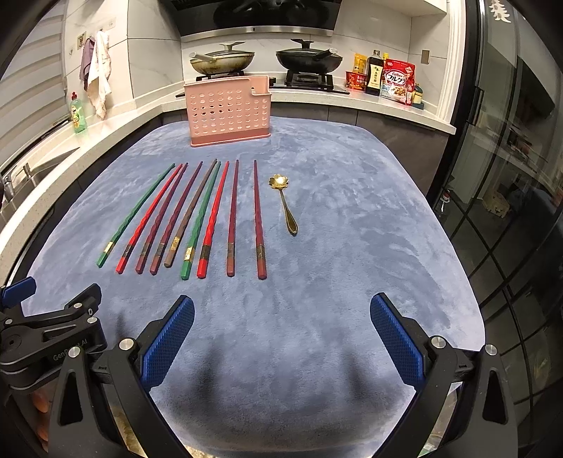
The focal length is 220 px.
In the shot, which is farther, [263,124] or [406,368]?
[263,124]

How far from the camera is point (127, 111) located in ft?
2.108

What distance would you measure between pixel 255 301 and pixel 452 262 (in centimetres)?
26.1

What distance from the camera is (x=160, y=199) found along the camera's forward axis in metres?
0.290

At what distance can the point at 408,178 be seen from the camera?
0.373m

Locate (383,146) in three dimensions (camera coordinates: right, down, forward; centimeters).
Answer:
(25.7, -23.3, 48.3)

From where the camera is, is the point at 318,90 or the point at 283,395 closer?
the point at 283,395

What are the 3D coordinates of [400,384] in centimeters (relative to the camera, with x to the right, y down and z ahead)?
(10.0, 12.6, 13.4)

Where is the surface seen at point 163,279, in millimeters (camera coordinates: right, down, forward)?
(-124, 44, 199)

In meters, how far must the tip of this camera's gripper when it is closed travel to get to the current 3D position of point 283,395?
0.084

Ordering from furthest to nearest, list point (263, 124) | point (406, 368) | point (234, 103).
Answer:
point (263, 124) → point (234, 103) → point (406, 368)

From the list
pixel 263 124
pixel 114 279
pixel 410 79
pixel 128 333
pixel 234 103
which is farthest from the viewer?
pixel 410 79

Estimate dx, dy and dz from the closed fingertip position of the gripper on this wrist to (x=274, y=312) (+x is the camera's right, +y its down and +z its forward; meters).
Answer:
(-0.008, 0.031, 0.056)

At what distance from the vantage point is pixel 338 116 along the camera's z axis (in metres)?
0.749

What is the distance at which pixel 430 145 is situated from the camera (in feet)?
2.614

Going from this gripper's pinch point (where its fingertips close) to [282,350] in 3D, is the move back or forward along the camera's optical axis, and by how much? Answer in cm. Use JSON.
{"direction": "forward", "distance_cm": 3.2}

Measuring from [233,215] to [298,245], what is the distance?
89 mm

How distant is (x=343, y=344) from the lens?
0.541ft

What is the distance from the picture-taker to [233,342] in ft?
0.536

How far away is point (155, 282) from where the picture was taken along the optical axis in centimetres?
19.6

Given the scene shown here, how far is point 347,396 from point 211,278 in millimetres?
164

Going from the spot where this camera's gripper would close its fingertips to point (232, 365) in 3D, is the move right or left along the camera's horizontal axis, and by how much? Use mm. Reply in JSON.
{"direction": "left", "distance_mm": 41}

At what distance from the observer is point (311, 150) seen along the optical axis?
1.377ft

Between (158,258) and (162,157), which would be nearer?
(158,258)

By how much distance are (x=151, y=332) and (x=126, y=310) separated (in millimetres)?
144

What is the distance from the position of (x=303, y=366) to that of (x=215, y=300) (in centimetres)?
9.7

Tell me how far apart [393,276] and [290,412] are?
6.82 inches
